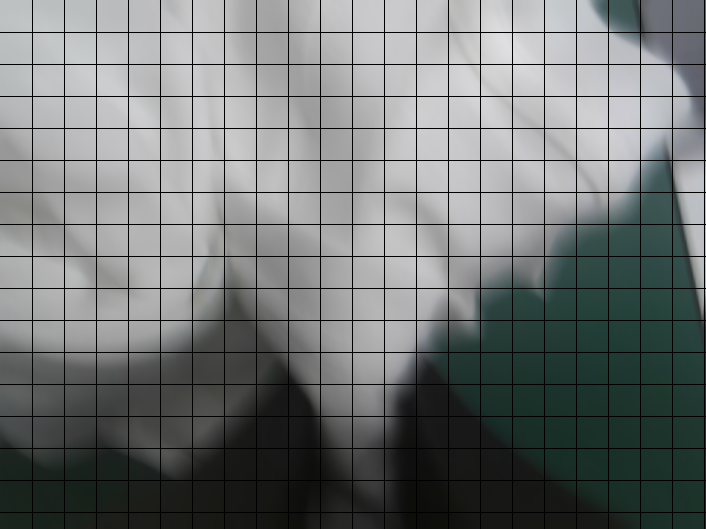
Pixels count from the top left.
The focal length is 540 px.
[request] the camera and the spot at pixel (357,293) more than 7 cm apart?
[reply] yes
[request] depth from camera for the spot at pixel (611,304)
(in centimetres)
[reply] 21.8 cm
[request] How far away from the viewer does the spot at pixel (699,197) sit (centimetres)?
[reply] 22.4 cm
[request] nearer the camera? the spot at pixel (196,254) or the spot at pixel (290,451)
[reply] the spot at pixel (290,451)
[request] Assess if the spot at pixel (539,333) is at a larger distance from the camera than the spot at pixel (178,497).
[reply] yes
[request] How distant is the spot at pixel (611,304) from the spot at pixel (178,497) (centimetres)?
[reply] 19.8 cm
